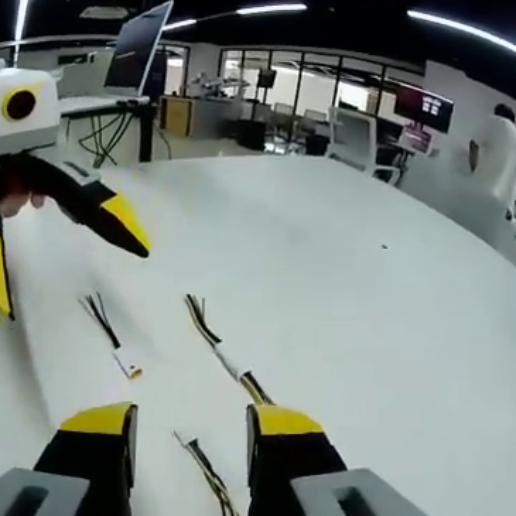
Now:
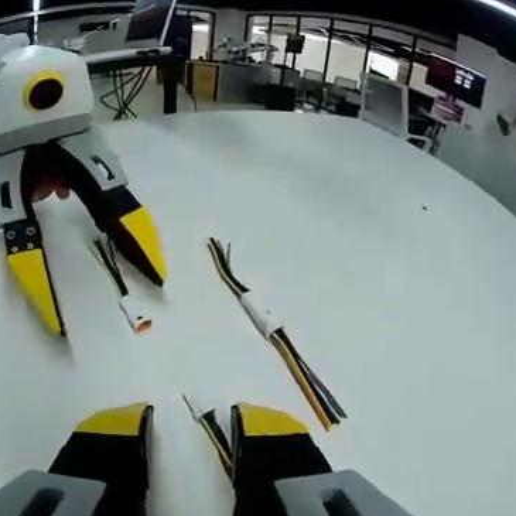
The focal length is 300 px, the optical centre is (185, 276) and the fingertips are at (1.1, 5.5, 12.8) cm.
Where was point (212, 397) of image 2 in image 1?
[195, 430]
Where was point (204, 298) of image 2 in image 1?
[184, 350]
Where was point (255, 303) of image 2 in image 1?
[227, 352]
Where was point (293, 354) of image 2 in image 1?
[260, 393]
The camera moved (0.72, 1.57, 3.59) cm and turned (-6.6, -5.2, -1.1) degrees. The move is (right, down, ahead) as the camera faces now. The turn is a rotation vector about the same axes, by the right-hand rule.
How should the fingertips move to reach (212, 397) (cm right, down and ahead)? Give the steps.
Match in image 1: (195, 430)
Lens distortion: too large to triangulate
Estimated depth ≈ 14.7 cm
Right of the camera ≈ 1.4 cm
Down from the camera ≈ 6.3 cm
Offset = (right, down, depth) - fingertips = (1.4, 6.3, 14.7) - (1.1, 5.5, 12.8) = (0.3, 0.8, 1.9) cm
Between the fingers? no
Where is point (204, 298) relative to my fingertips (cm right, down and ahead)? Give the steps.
Match in image 1: (184, 350)
Lens distortion: small
With the camera's turn undone = (184, 350) rotated by (6.6, 5.2, 1.1) degrees = (210, 315)
Parallax in y = 315 - 298 = 17 px
Pixels from centre = 315 - 276 = 39 px
Depth = (focal length × move down - pixels from centre × move ahead) / parallax = (300 × 1.57 - 39 × 3.59) / 17 = (471 - 140.01) / 17 = 330.99 / 17 = 19.5 cm
Right of the camera = (x - centre x) × depth / focal length = (204 - 185) × 19.5 / 300 = 1.2 cm
Down from the camera = (y - centre y) × depth / focal length = (298 - 276) × 19.5 / 300 = 1.4 cm
Offset = (right, down, depth) - fingertips = (1.2, 1.4, 19.5) - (1.1, 5.5, 12.8) = (0.1, -4.1, 6.7) cm
Between the fingers? no
